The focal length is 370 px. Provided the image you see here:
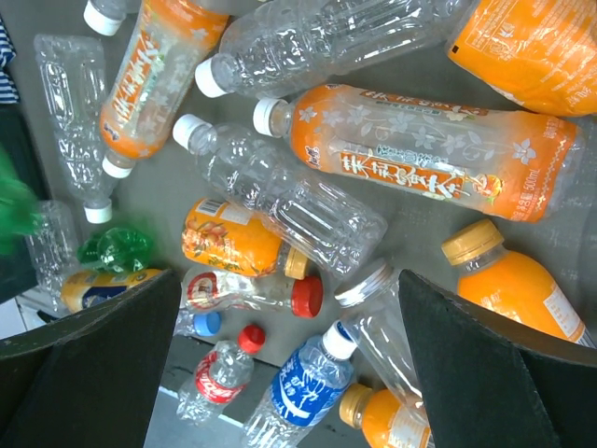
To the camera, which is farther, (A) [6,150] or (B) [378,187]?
(A) [6,150]

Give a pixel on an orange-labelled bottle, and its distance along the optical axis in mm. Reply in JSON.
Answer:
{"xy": [420, 159], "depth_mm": 228}

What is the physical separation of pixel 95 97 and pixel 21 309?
59.3 centimetres

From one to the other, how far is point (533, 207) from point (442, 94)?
106 millimetres

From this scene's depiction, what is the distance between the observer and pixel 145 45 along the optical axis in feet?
0.97

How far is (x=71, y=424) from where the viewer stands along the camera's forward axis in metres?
0.08

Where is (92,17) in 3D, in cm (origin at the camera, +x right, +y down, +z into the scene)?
(-19.3, -19.6, 33.8)

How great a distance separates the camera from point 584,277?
0.847ft

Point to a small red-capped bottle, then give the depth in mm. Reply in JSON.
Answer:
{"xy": [219, 374], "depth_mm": 420}

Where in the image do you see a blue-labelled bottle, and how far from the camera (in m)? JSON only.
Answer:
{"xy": [298, 386], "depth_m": 0.350}

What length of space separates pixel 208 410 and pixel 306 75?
39.6 cm

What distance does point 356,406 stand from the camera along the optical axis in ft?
1.17

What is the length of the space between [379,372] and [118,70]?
0.41m

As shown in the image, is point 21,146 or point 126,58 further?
point 21,146

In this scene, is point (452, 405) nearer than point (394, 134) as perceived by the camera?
Yes

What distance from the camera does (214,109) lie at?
361mm

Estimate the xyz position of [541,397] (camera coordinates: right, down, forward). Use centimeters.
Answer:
(4.3, 3.0, 6.3)

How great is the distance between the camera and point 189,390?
44.9 cm

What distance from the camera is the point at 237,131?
31.7 centimetres

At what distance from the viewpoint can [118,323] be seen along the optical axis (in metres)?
0.10
